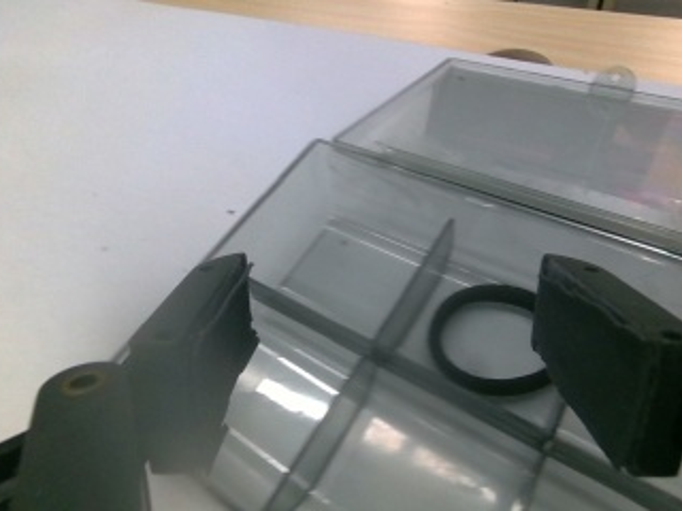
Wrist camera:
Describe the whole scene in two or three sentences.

A see-through grey plastic box divided into compartments sits on a white surface, with a black ring lying in one of its sections. Two dark gripper fingers reach in from the left and right sides of the view. A strip of light wood-coloured surface is visible at the top.

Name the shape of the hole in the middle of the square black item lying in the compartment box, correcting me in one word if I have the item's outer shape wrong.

Round

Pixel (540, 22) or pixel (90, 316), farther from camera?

Between pixel (540, 22) and pixel (90, 316), the object deeper in the scene is pixel (540, 22).

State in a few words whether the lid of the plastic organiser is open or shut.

It is open.

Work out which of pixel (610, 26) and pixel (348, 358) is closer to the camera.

From the camera's viewpoint, the closer of pixel (610, 26) and pixel (348, 358) is pixel (348, 358).

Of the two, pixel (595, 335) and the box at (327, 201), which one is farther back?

Of pixel (595, 335) and the box at (327, 201), the one with the larger depth is the box at (327, 201).

